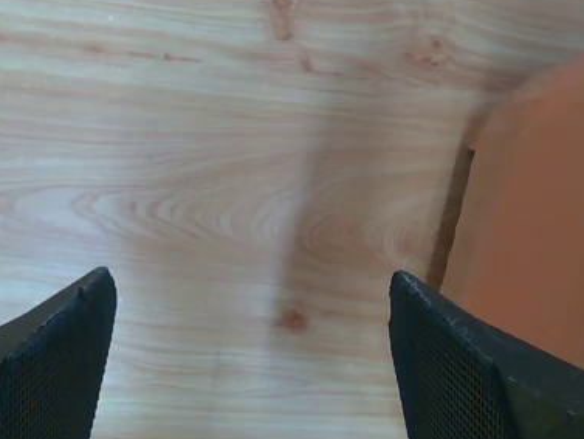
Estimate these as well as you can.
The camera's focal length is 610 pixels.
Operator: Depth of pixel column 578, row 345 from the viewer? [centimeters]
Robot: Approximately 19.7 cm.
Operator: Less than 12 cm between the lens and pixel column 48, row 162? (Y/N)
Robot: N.
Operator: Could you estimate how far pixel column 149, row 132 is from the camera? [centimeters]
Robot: Looks like 31.5 cm.
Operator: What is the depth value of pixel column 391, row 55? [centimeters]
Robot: The depth is 34.3 cm.
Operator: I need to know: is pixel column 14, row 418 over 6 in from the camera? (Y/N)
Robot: N.
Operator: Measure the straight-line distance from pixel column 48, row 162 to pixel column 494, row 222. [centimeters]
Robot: Close to 22.3 cm.
